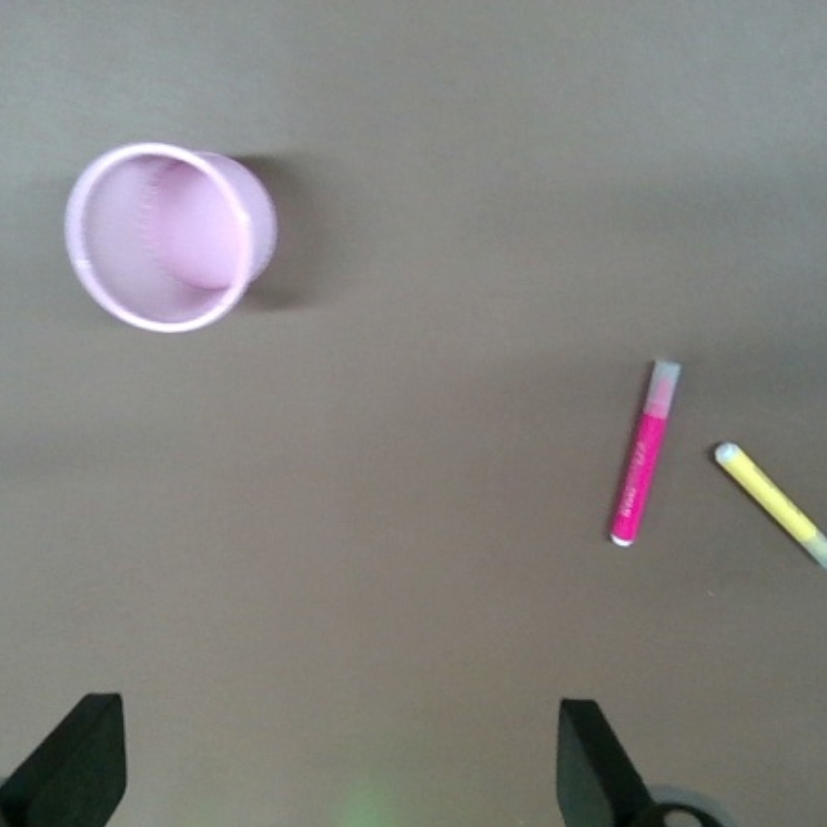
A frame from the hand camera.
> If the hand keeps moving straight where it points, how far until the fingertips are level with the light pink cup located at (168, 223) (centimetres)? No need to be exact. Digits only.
30
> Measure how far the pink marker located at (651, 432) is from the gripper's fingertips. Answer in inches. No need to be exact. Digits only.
15
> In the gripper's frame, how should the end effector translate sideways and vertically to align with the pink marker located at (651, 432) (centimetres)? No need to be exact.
right: 18 / up: 5
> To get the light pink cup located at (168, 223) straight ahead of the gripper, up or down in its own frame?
up
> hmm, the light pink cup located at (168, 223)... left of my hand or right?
left
